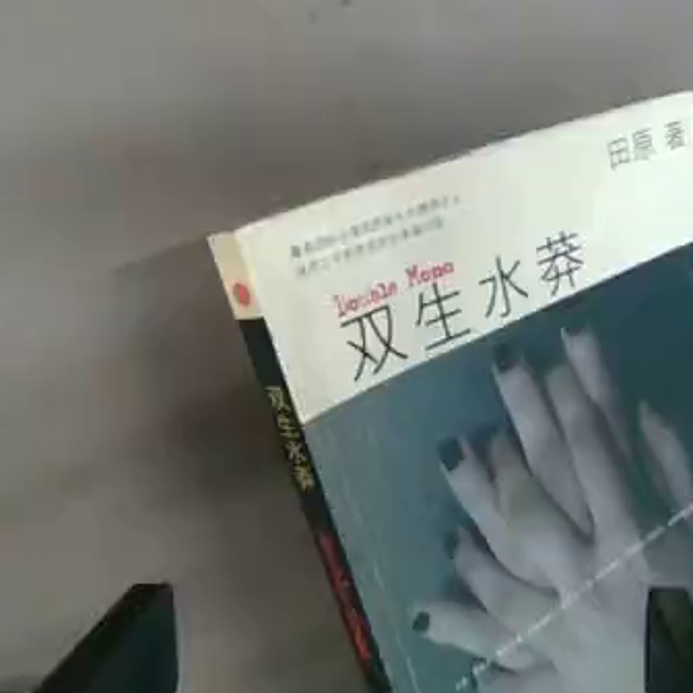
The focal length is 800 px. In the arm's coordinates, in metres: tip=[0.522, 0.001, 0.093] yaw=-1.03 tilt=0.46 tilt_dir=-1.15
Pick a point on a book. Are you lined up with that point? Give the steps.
Book: pixel (516, 434)
Going straight down, the gripper lands at: (335, 504)
Offset right in the picture ≈ 0.061 m
Offset up in the picture ≈ 0.006 m
Picture right, in the arm's axes = (cos(yaw), sin(yaw)) = (cos(-1.03), sin(-1.03)) = (0.515, -0.857)
Picture up, in the arm's axes = (-sin(yaw), cos(yaw)) = (0.857, 0.515)
Move = offset right · picture right + offset up · picture up = 0.061 · (0.515, -0.857) + 0.006 · (0.857, 0.515) = (0.037, -0.049) m
Goal = tip + move = (0.522, 0.001) + (0.037, -0.049) = (0.559, -0.048) m
Distance to move = √(0.037² + (-0.049)²) = 0.061 m
Lined up (within 0.02 m)? 0.061 ≥ 0.02, so no
